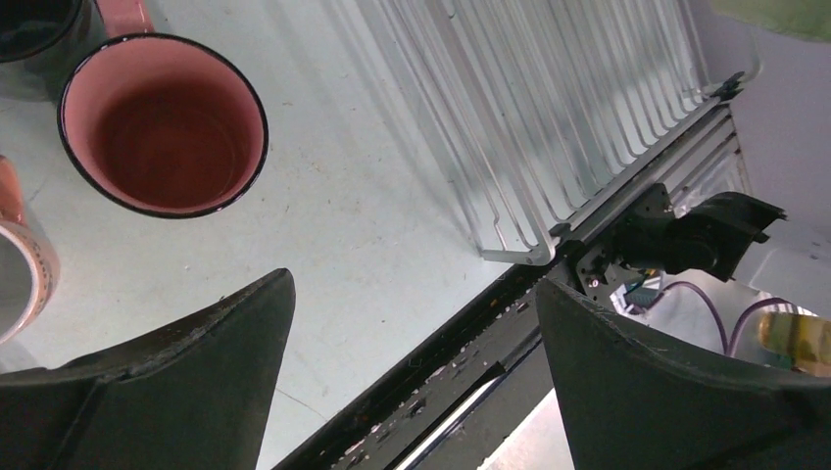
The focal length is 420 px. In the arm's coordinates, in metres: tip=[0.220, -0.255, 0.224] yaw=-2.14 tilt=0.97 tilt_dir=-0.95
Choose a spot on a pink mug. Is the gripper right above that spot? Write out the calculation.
Pink mug: pixel (163, 124)
Spot straight below the gripper: (288, 257)
Gap right in the picture ~ -0.085 m
Gap up in the picture ~ 0.096 m
Picture right, in the arm's axes = (cos(yaw), sin(yaw)) = (cos(-2.14), sin(-2.14)) = (-0.539, -0.842)
Picture up, in the arm's axes = (-sin(yaw), cos(yaw)) = (0.842, -0.539)
Move = gap right * picture right + gap up * picture up = -0.085 * (-0.539, -0.842) + 0.096 * (0.842, -0.539) = (0.127, 0.020) m
Target = tip + move = (0.220, -0.255) + (0.127, 0.020) = (0.347, -0.235) m
Length of the move = sqrt(0.127**2 + 0.020**2) = 0.129 m
Lined up (within 0.02 m)? 0.129 >= 0.02, so no
